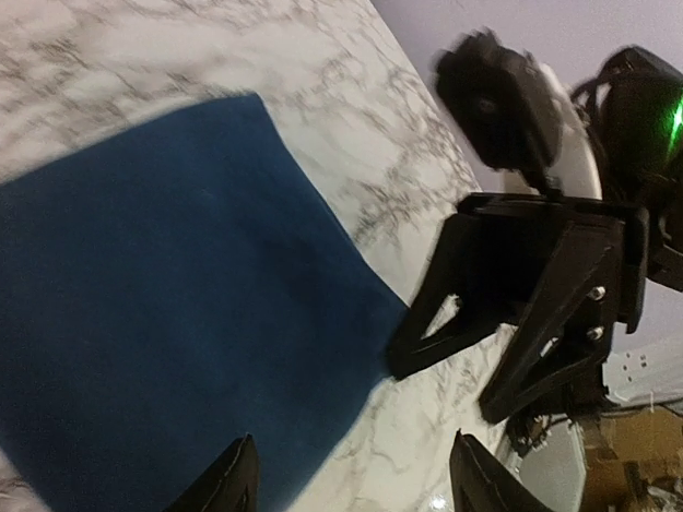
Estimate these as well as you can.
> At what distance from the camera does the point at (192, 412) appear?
0.183 metres.
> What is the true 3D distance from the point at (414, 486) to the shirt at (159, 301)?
0.269 metres.
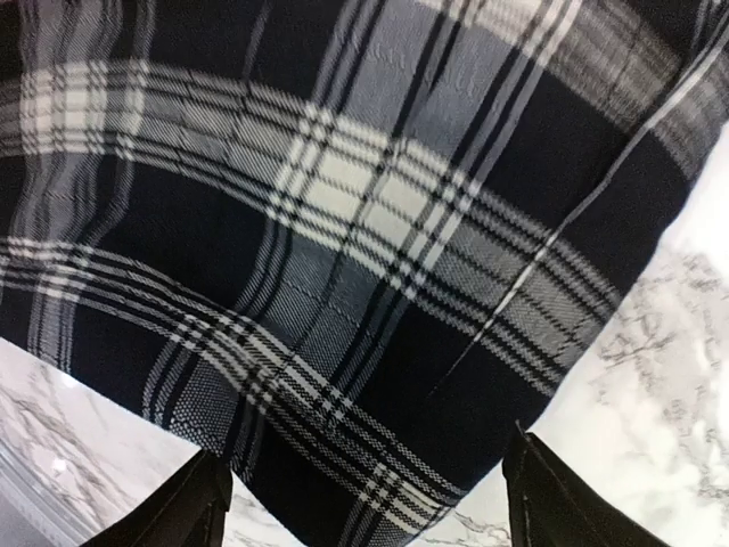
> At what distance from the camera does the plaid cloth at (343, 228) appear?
0.129 metres.
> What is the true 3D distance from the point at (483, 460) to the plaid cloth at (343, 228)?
0.102 metres.
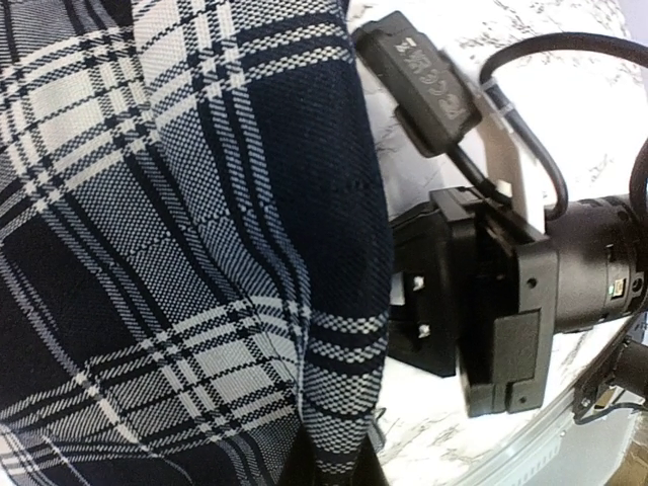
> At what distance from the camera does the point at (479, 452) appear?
0.246 metres.
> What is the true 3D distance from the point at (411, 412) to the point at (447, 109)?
0.190 metres.
